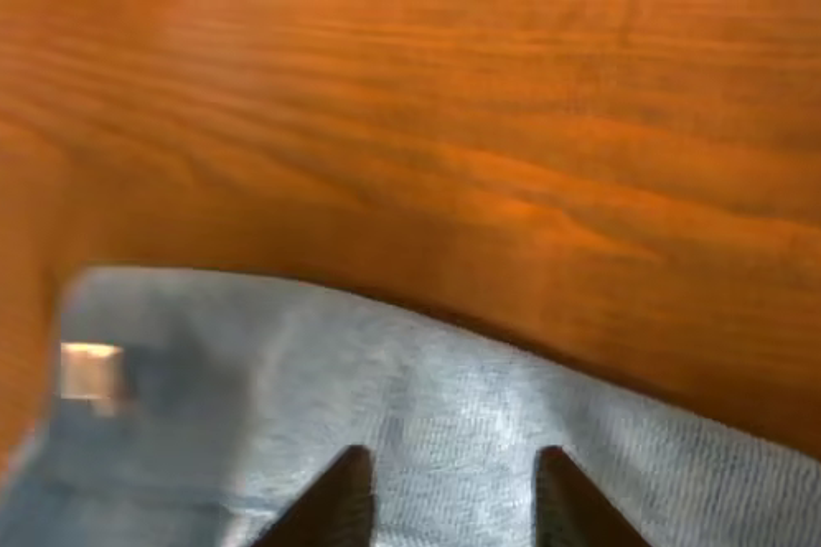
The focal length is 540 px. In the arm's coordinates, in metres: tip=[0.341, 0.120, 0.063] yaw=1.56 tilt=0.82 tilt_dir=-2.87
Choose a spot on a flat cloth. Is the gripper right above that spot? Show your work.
Flat cloth: at (473, 425)
Where the gripper would land: (520, 487)
Offset right in the picture ~ -0.013 m
Offset up in the picture ~ 0.019 m
Picture right, in the arm's axes = (cos(yaw), sin(yaw)) = (cos(1.56), sin(1.56)) = (0.011, 1.000)
Picture up, in the arm's axes = (-sin(yaw), cos(yaw)) = (-1.000, 0.011)
Move = offset right * picture right + offset up * picture up = -0.013 * (0.011, 1.000) + 0.019 * (-1.000, 0.011) = (-0.019, -0.013) m
Goal = tip + move = (0.341, 0.120) + (-0.019, -0.013) = (0.322, 0.107) m
Distance to move = sqrt((-0.019)**2 + (-0.013)**2) = 0.023 m
Lined up (within 0.02 m)? 0.023 >= 0.02, so no
